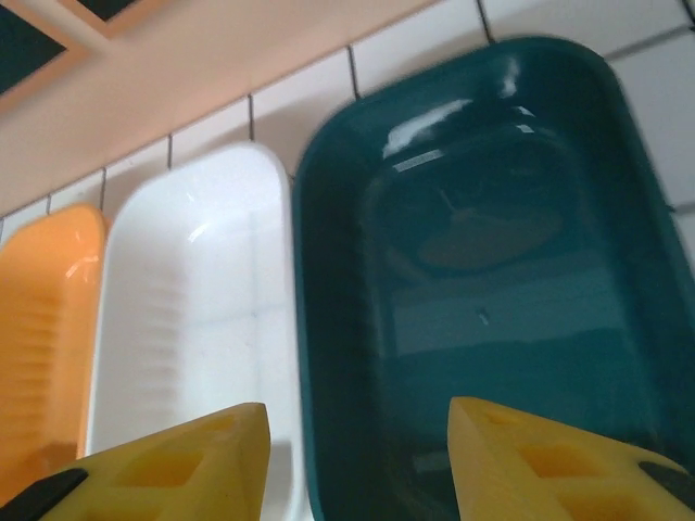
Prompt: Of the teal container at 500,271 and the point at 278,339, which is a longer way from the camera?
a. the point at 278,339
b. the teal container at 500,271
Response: a

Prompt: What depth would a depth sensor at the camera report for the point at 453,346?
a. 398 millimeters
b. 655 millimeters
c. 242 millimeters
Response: c

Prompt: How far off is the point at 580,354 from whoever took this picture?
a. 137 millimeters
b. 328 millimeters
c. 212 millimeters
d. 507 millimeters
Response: c

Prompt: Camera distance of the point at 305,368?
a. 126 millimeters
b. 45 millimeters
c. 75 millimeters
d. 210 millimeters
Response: d

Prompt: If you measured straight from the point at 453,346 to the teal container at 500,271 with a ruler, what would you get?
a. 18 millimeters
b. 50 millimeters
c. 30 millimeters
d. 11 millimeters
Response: b

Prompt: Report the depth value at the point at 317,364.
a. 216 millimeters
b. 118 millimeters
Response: a

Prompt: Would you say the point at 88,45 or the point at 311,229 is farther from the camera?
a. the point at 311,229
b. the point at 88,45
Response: b

